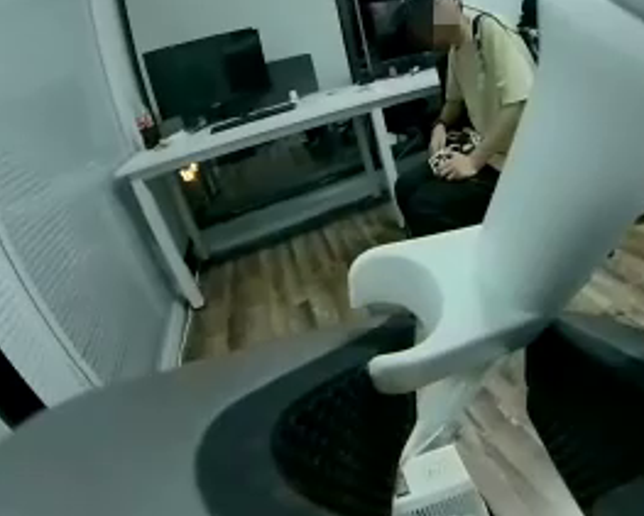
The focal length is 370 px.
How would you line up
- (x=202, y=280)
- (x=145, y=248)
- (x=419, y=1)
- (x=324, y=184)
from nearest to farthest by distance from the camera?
(x=419, y=1)
(x=145, y=248)
(x=202, y=280)
(x=324, y=184)

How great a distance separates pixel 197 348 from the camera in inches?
69.82

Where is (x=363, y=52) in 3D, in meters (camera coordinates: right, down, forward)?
(0.200, -1.346, 2.247)

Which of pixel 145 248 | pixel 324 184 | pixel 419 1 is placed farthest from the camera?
pixel 324 184

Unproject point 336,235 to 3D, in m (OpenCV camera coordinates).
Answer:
(0.081, -0.123, 2.206)

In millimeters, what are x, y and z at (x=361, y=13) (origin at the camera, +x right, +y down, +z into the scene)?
(152, -1585, 2130)

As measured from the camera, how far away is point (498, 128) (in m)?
0.979

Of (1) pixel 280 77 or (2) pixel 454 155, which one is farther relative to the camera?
(1) pixel 280 77

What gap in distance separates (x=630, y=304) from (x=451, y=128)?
0.950 metres

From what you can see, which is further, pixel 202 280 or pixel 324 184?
pixel 324 184

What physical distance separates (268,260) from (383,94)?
1.121 metres

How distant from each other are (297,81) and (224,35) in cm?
48.4

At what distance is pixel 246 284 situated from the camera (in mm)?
2096

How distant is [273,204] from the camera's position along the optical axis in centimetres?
272.5

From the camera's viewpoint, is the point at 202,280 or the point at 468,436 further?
the point at 202,280

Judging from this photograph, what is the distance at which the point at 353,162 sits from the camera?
287.2cm

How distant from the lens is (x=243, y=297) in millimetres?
1999

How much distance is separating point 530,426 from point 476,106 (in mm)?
1038

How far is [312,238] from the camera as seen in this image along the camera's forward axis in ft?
7.518

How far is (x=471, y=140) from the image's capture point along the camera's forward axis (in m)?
1.157

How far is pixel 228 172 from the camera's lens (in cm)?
303.5

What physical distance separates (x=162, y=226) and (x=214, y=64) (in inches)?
33.15

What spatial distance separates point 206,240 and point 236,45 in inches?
48.67
